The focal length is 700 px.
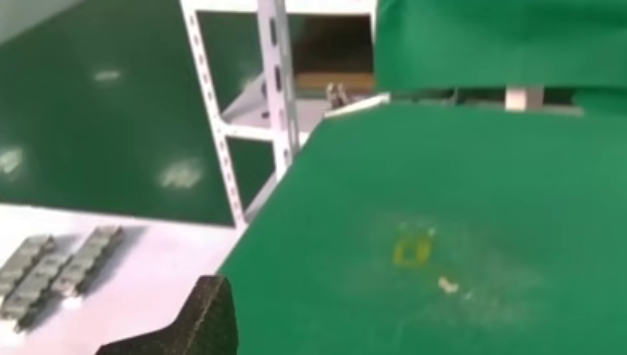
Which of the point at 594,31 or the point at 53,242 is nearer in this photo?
the point at 53,242

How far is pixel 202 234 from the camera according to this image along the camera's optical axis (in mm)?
856

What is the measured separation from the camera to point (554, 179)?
2.237 feet

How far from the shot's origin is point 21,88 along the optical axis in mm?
3142

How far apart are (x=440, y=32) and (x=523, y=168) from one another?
0.690m

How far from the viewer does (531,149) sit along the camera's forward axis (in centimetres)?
73.3

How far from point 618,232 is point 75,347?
0.531 metres

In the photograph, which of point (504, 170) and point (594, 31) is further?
point (594, 31)

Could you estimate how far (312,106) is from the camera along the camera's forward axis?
5.999 ft

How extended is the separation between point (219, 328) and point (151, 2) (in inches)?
159.65

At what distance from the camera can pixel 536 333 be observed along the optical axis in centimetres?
51.2

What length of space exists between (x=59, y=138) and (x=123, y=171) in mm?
387

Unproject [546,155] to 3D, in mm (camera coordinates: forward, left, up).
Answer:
(720, -247, 24)

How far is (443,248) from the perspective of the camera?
607mm

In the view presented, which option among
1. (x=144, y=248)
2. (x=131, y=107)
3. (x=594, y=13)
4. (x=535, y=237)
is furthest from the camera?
(x=131, y=107)

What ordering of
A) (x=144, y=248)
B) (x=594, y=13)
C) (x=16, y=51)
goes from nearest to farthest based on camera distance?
(x=144, y=248)
(x=594, y=13)
(x=16, y=51)

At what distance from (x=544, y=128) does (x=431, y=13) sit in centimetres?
61.8

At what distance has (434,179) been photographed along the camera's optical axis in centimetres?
69.7

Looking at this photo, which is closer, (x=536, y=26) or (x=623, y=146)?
(x=623, y=146)

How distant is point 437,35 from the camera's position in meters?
1.347

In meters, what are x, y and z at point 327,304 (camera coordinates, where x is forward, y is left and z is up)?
(0.562, -0.012, -0.103)

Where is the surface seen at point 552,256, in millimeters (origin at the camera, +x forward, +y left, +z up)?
(586, -209, -69)

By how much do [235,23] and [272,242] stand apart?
2930 mm
